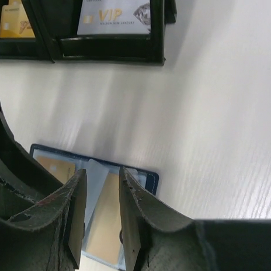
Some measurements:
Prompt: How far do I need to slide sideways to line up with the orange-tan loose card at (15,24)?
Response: 0.116m left

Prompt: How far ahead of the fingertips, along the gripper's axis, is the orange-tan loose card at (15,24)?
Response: About 0.227m

